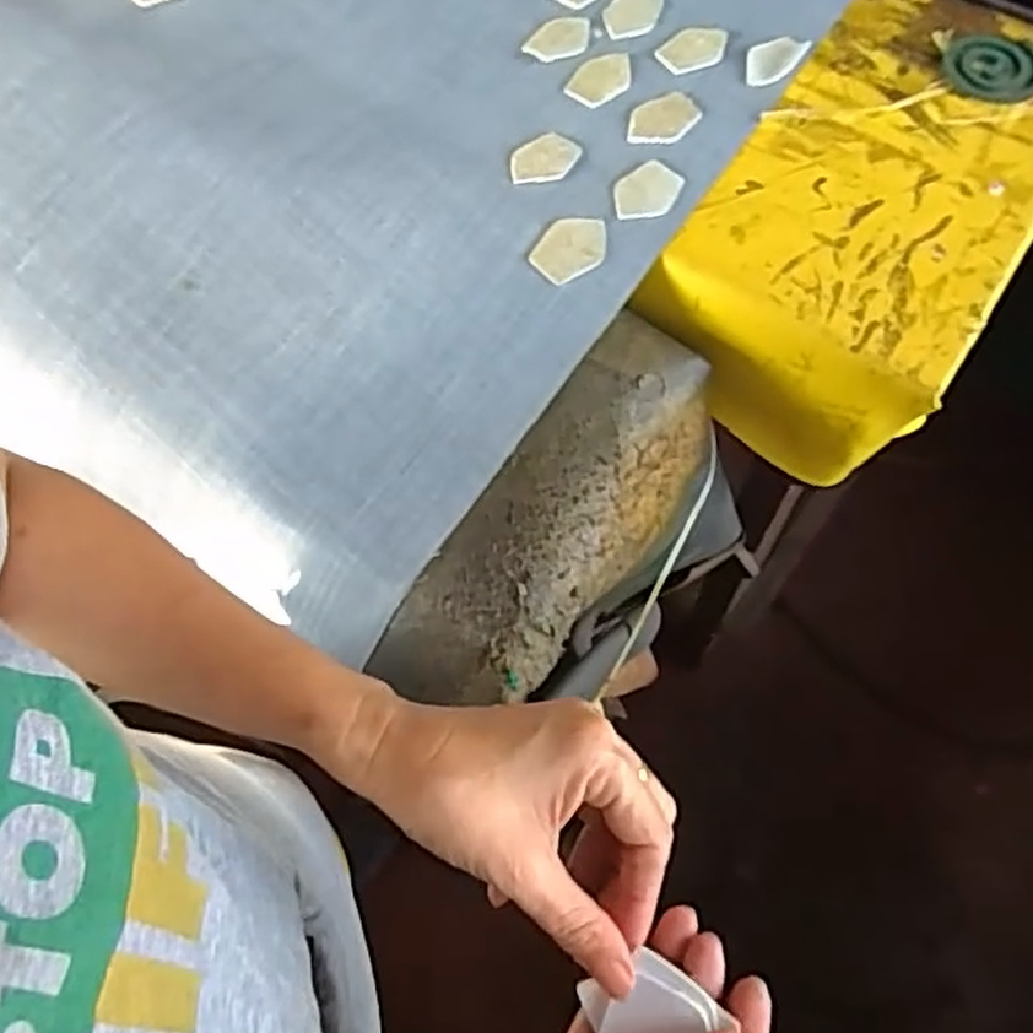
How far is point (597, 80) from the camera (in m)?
0.644
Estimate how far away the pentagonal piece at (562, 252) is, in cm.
57.5
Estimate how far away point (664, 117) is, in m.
0.624
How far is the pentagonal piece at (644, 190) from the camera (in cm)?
59.7
